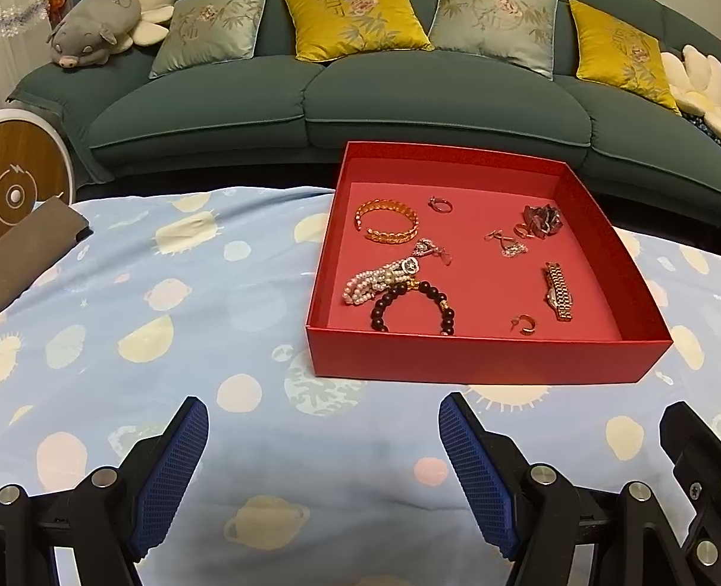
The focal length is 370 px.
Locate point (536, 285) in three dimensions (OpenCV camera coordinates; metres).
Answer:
(0.146, -0.007, 0.279)

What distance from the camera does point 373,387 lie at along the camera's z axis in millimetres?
221

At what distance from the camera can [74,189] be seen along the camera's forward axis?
879 millimetres

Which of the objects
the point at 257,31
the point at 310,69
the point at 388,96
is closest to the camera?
the point at 388,96

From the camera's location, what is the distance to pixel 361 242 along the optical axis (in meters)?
0.313

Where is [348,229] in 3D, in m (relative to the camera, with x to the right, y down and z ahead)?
(-0.010, -0.056, 0.324)

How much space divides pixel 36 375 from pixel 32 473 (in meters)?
0.092

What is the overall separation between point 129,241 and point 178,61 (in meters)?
1.067

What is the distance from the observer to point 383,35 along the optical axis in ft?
2.988

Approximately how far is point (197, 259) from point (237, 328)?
0.094 metres

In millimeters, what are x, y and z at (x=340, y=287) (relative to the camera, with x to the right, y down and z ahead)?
(-15, -4, 275)

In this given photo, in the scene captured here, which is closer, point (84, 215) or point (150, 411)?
point (150, 411)

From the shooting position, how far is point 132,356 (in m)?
0.219

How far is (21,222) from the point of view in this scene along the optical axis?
346 mm

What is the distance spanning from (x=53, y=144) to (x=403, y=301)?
1.154m

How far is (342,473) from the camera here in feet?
0.601

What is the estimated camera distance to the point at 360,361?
0.206m

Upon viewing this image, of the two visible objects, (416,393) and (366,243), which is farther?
(366,243)

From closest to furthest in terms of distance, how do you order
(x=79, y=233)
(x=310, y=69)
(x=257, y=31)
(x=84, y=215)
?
(x=79, y=233) → (x=84, y=215) → (x=310, y=69) → (x=257, y=31)

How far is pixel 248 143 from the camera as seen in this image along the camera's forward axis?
32.93 inches

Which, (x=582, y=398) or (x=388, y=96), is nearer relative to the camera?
(x=582, y=398)

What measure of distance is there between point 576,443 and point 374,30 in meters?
1.140

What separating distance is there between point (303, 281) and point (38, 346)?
9.94 inches
